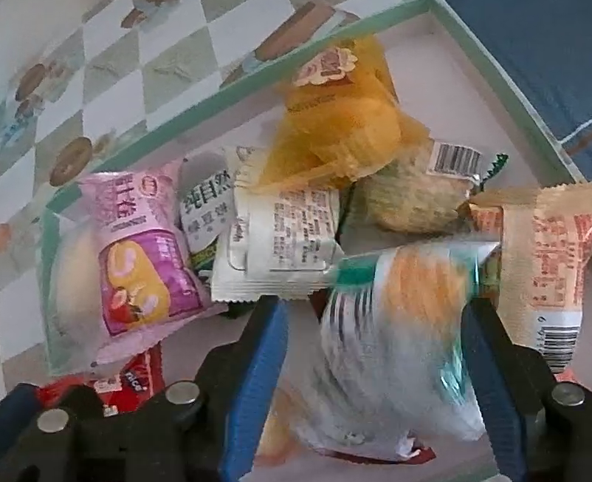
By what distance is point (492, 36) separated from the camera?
23.2 centimetres

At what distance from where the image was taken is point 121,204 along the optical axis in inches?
8.46

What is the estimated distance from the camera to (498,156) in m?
0.201

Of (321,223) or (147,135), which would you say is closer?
(321,223)

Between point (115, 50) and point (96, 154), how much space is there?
0.113 metres

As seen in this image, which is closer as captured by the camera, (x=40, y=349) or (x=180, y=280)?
(x=180, y=280)

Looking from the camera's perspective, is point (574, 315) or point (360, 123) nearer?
point (574, 315)

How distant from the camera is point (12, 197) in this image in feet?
1.192

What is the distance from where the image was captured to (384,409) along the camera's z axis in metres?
0.148

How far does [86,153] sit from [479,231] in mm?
303

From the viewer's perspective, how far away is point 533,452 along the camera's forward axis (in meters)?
0.066

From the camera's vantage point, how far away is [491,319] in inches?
4.06

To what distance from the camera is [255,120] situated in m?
0.273

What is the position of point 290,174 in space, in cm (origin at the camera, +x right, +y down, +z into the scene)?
(-0.2, -2.8, 19.0)

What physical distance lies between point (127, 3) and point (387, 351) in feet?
1.359

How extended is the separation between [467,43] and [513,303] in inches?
5.56

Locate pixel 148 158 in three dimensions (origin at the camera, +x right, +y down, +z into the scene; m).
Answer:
(-0.097, -0.051, 0.281)

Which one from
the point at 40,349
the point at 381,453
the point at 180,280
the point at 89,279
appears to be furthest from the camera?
the point at 40,349

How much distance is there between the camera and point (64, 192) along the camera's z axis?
0.284m

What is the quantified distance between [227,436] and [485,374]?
2.26 inches

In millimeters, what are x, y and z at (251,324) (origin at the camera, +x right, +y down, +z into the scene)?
(-11, 20, 110)

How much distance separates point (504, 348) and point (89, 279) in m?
0.212

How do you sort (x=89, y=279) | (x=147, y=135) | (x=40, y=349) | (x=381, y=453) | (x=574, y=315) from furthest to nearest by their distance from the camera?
(x=40, y=349) → (x=147, y=135) → (x=89, y=279) → (x=381, y=453) → (x=574, y=315)
